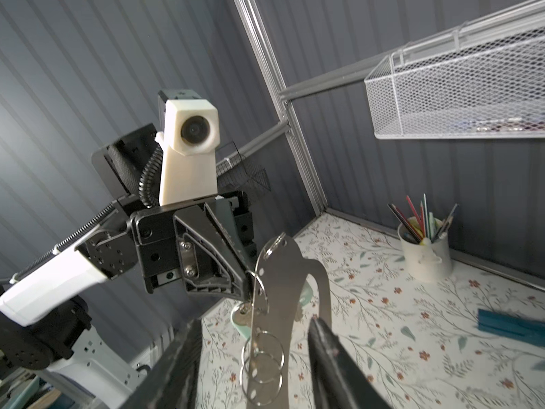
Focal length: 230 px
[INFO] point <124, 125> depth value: 23.8 inches
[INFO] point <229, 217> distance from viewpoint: 6.7 inches
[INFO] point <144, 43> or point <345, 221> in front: Point <144, 43>
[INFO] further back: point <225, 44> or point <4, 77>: Point <225, 44>
